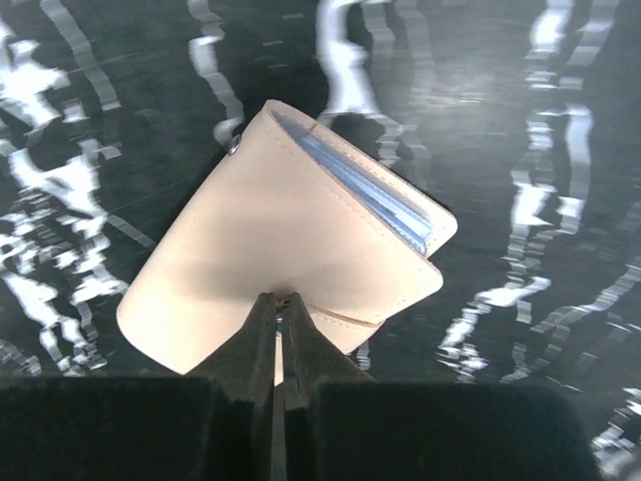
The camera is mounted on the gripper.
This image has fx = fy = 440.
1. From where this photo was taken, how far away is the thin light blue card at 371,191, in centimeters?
around 13.5 centimeters
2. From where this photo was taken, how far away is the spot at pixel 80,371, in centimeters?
around 21.0 centimeters
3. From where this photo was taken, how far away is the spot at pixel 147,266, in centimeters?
around 15.3 centimeters
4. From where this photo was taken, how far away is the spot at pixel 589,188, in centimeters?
around 14.1 centimeters
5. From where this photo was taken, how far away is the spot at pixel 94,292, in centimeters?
around 17.6 centimeters
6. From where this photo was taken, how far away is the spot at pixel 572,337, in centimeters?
around 18.0 centimeters
